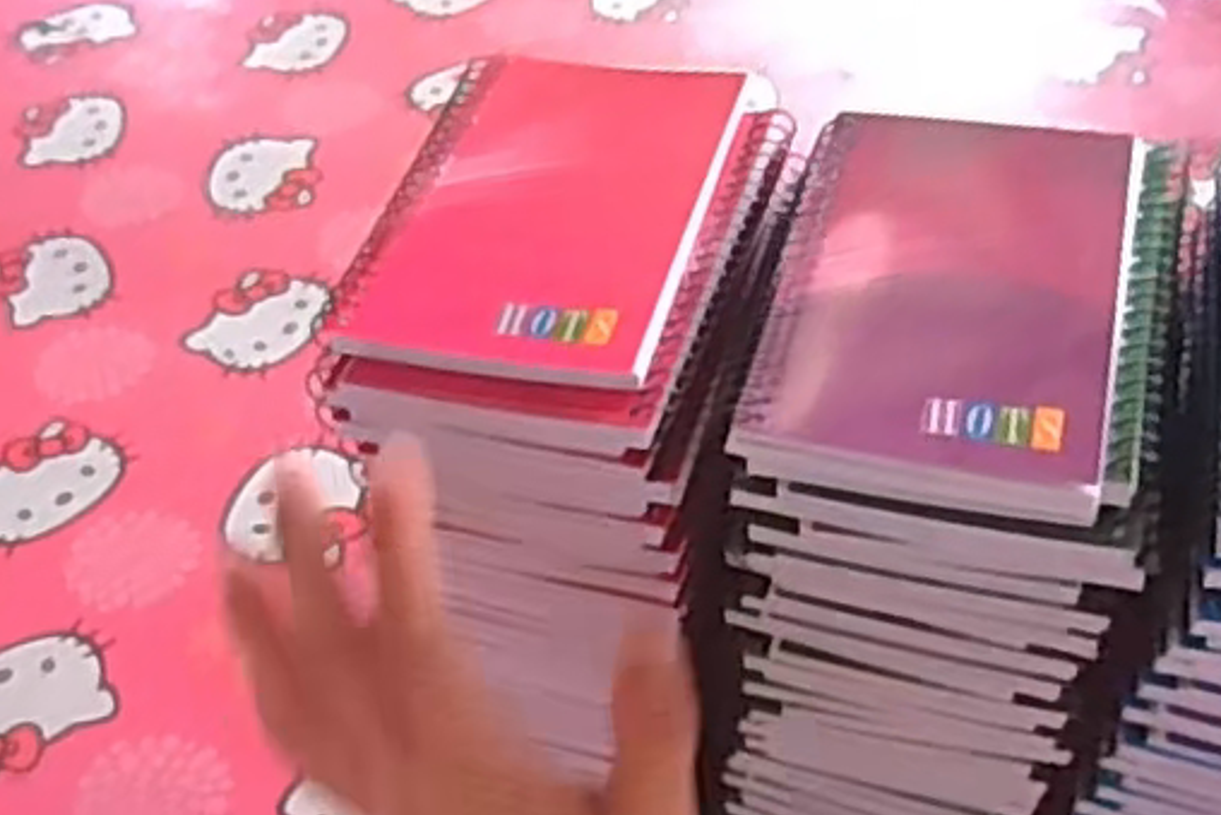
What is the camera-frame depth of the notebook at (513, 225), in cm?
36.7
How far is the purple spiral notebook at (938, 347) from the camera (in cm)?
34.0
